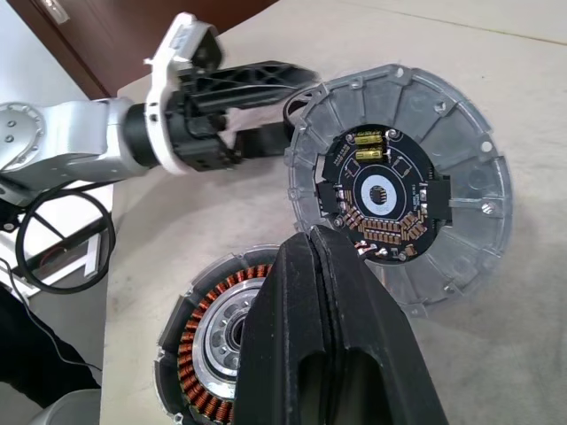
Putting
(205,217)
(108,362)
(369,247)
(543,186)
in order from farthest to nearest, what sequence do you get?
(205,217)
(108,362)
(543,186)
(369,247)

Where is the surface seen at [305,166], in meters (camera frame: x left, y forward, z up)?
(-0.011, 0.156, 0.021)

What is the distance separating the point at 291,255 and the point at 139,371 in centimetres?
18.0

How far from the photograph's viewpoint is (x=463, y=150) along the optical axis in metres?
0.11

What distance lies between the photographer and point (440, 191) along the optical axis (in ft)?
0.38

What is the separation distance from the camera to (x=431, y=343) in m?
0.15

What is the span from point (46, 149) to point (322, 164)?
201mm

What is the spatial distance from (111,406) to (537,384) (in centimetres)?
21.2

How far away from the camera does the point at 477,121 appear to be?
0.330 ft

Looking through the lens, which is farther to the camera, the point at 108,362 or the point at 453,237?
the point at 108,362

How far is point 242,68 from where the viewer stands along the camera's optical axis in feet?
0.71

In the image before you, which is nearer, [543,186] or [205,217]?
[543,186]

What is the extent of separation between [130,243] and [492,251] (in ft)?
0.92

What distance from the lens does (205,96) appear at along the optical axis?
221mm

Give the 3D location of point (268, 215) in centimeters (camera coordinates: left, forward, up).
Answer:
(0.8, 25.7, -0.1)

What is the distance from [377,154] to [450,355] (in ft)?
0.30

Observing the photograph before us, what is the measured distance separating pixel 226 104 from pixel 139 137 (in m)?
0.07

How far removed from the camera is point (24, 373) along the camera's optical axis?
0.76 m

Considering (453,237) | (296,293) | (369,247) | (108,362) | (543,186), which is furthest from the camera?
(108,362)

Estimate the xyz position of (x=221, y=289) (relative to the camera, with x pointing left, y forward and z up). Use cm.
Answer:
(3.2, 19.2, -4.1)

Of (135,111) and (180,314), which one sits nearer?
(180,314)

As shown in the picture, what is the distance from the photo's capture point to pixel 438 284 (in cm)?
12.3

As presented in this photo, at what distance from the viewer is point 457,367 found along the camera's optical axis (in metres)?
0.14
